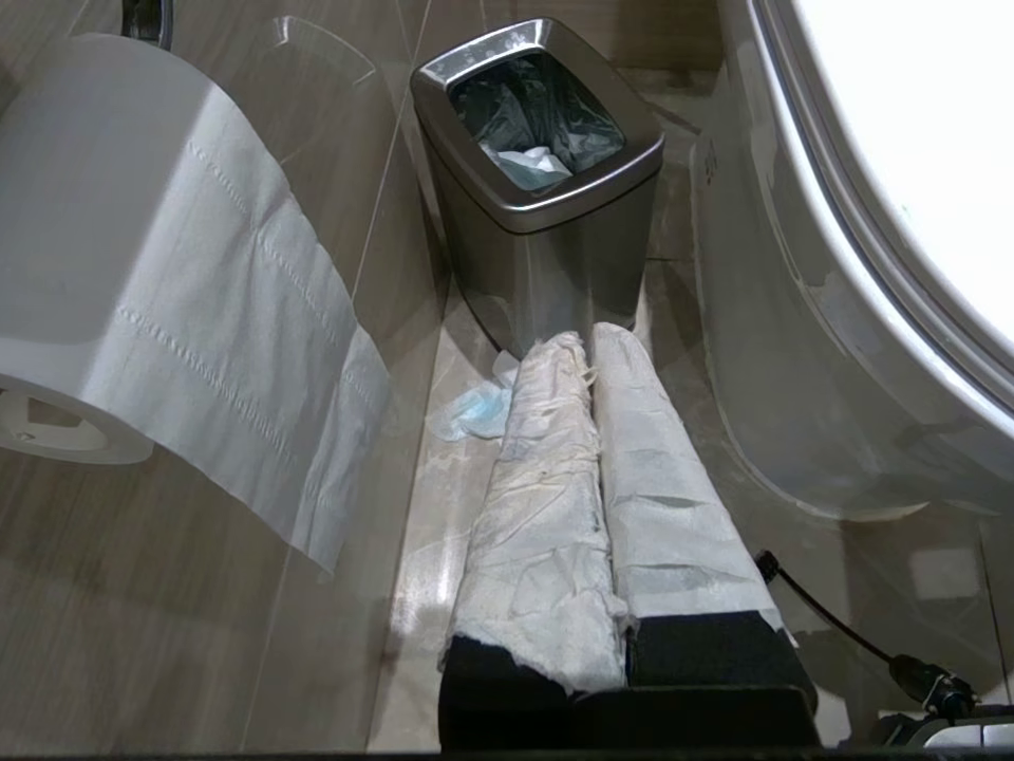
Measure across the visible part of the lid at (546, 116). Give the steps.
Actual size ≈ 18.5 cm
Edges: (450, 170), (619, 76)
Size in the image = sqrt((619 - 450)^2 + (170 - 76)^2) = 193 px
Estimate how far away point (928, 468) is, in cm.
41.2
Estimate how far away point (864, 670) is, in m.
0.629
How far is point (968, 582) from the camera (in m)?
0.661
